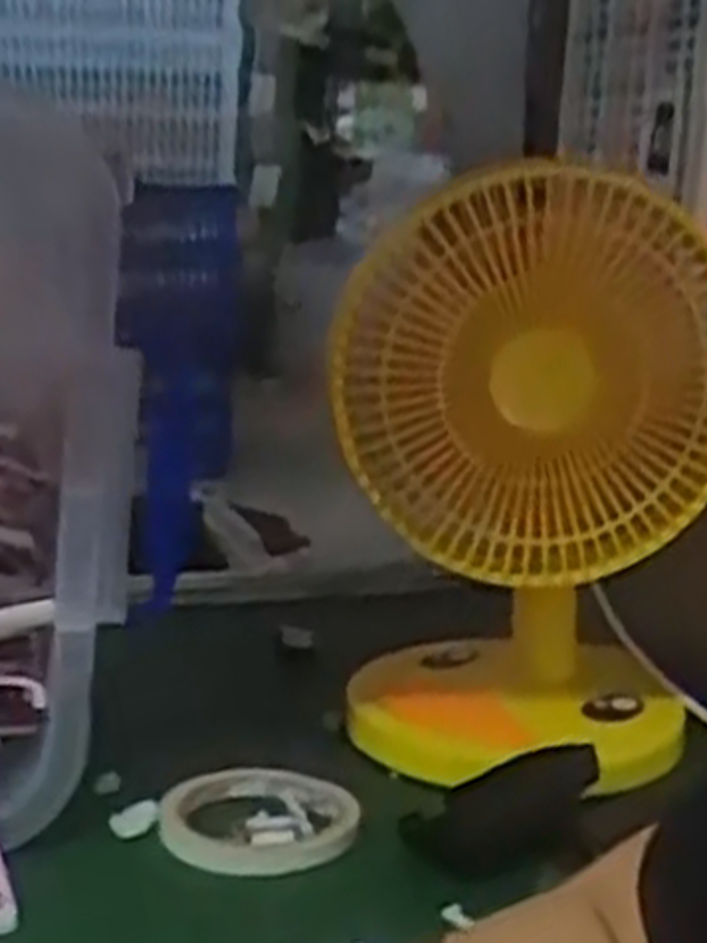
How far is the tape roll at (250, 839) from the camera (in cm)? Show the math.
Edges: (157, 819), (361, 819)
Actual size ≈ 10.3 cm
Size in pixels = 361 - 157 = 204 px
Focal length ≈ 1510 px
Depth = focal length * actual size / size in pixels = 1510 * 10.3 / 204 = 76.2 cm
